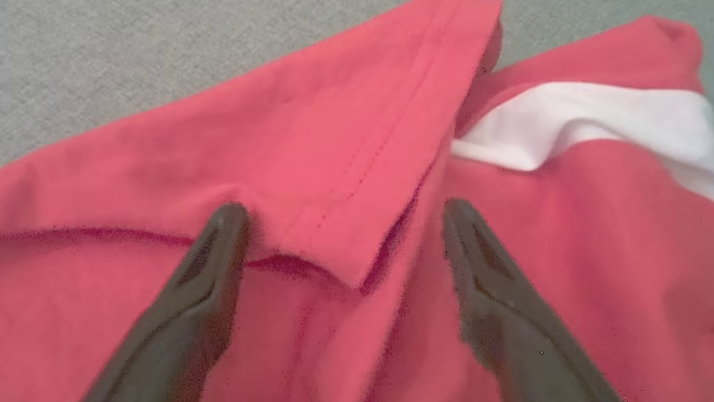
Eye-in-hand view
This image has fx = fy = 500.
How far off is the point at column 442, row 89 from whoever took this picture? Roughly 129 mm from the viewpoint.
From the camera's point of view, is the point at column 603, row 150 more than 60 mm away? yes
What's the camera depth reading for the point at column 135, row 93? 173 mm or so.
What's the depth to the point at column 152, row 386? About 66 mm.
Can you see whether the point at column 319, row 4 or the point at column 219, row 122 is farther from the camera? Probably the point at column 319, row 4.
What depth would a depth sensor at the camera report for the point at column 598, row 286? Its depth is about 116 mm.
